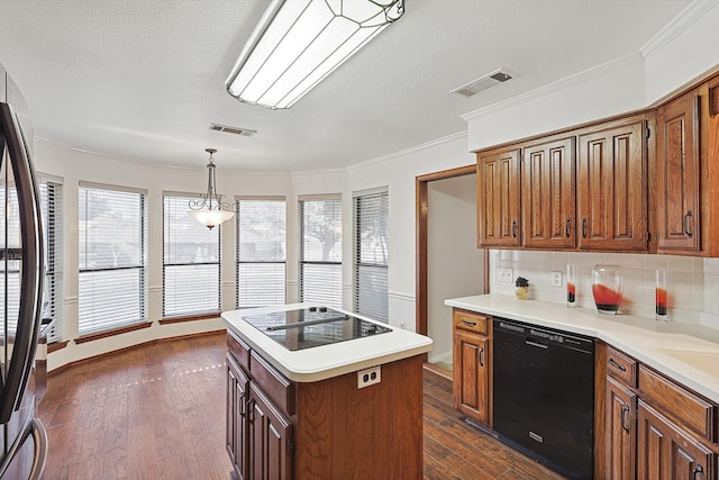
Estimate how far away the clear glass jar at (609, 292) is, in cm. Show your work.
Edges: (607, 265), (606, 313)
Real size: about 33.8 cm
Apparent size = sqrt((607 - 606)^2 + (313 - 265)^2) = 48 px
Focal length: about 380 px
Distance = focal length * real size / apparent size = 380 * 33.8 / 48 = 267.6 cm
